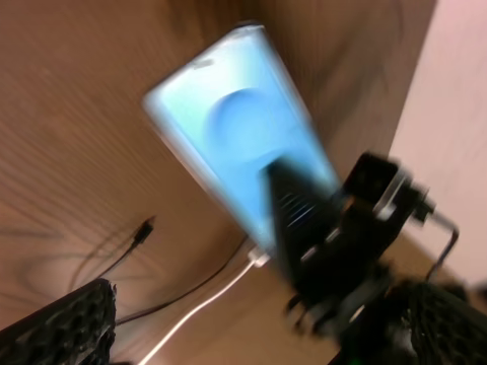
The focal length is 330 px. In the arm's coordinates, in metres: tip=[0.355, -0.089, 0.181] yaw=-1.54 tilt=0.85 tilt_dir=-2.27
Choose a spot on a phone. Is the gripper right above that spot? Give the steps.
Phone: pixel (225, 110)
Where the gripper would land: (33, 17)
Error right in the image ≈ 0.055 m
Error up in the image ≈ -0.028 m
Image right, in the arm's axes = (cos(yaw), sin(yaw)) = (cos(-1.54), sin(-1.54)) = (0.031, -1.000)
Image up, in the arm's axes = (-sin(yaw), cos(yaw)) = (1.000, 0.031)
Move = error right × image right + error up × image up = 0.055 × (0.031, -1.000) + (-0.028) × (1.000, 0.031) = (-0.026, -0.056) m
Target = tip + move = (0.355, -0.089) + (-0.026, -0.056) = (0.329, -0.145) m
Length of the move = √((-0.026)² + (-0.056)²) = 0.062 m
Lined up (within 0.02 m)? 0.062 ≥ 0.02, so no
